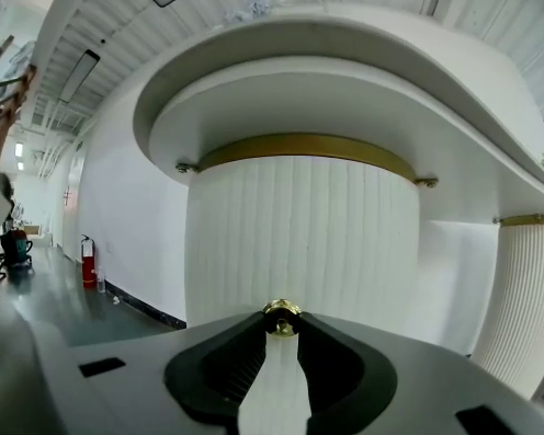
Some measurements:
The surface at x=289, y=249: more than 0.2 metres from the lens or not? no
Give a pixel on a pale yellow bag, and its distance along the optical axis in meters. pale yellow bag not found
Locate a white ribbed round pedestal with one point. x=305, y=240
